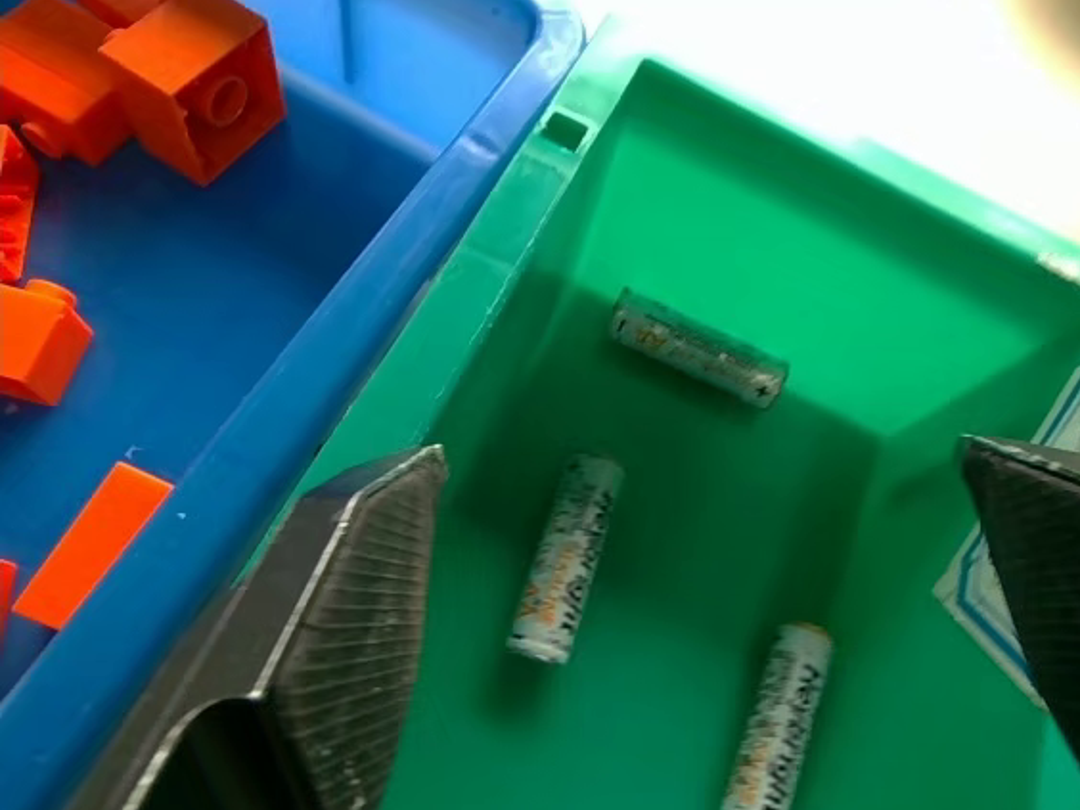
[request] Suppose the orange brick @ (121, 506) gets towed away from the battery @ (567, 554). Which side of the orange brick @ (121, 506) is at the front, right or left?
[reply] left
[request] Imagine a barrier running down the right edge of the frame. Which would be nearer to it sideways, the orange brick @ (121, 506) or the battery @ (567, 554)?
[reply] the battery
